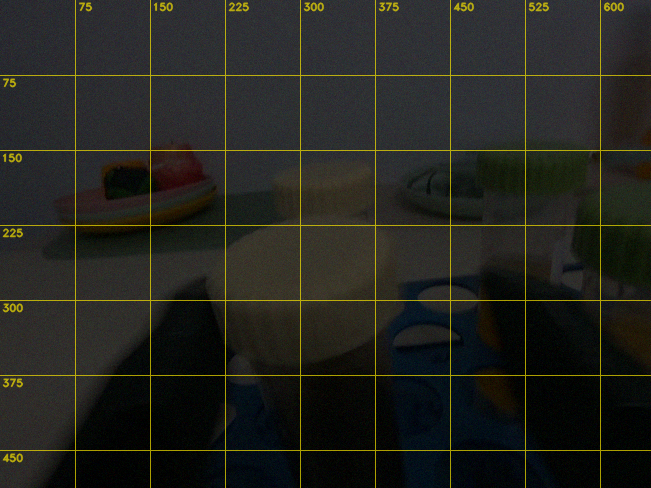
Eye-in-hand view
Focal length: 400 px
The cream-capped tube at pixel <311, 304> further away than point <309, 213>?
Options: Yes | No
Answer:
No
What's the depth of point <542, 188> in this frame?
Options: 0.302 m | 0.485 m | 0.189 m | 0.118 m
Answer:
0.118 m
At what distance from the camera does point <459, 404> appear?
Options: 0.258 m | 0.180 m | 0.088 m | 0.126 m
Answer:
0.126 m
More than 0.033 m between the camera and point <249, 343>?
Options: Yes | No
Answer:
Yes
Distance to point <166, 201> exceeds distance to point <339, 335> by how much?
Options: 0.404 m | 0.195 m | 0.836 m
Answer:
0.404 m
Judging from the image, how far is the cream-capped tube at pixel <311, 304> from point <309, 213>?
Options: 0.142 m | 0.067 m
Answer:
0.067 m
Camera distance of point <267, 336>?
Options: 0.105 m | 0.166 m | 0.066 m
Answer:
0.066 m
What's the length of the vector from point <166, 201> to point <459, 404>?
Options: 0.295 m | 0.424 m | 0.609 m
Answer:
0.424 m
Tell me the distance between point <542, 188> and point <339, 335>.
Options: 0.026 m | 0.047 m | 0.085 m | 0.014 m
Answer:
0.085 m
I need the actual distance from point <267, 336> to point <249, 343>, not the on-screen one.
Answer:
0.004 m
